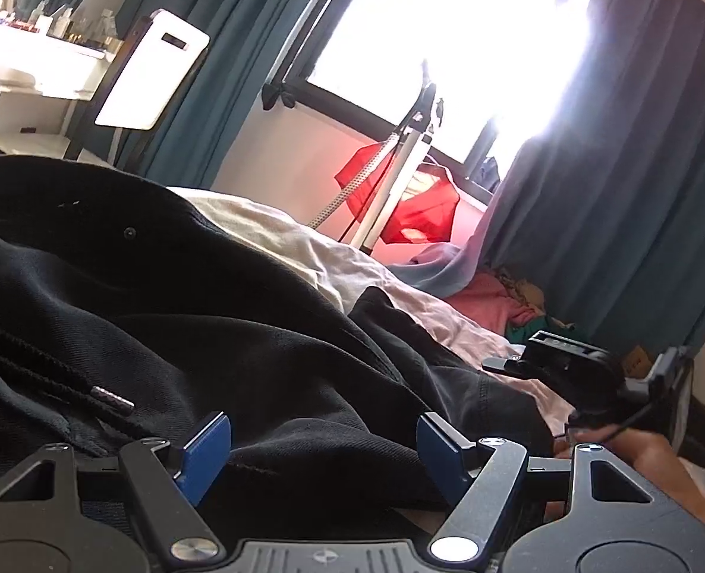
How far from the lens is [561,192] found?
1.64 metres

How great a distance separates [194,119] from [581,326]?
72.07 inches

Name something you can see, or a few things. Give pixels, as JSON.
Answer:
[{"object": "dresser clutter", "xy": [25, 19]}, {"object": "black garment", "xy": [54, 287]}]

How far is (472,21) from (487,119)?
0.47m

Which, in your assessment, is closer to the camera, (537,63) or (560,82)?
(560,82)

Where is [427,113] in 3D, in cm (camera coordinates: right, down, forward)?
(19.6, -44.7, 107.6)

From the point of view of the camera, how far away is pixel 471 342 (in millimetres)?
651

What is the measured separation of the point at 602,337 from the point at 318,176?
144.2cm

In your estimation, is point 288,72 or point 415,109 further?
point 288,72

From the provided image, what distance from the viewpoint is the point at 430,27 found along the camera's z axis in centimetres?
171.1

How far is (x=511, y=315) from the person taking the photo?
1465 mm

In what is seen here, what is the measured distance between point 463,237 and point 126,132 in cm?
137.9

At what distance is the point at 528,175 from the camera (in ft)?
4.96

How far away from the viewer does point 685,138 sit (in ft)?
4.99

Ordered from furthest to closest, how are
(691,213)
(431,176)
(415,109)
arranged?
(691,213) > (431,176) > (415,109)

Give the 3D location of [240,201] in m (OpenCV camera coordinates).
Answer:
(-0.149, -0.116, 0.578)

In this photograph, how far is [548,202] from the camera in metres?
1.62

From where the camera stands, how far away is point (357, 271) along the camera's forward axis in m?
0.61
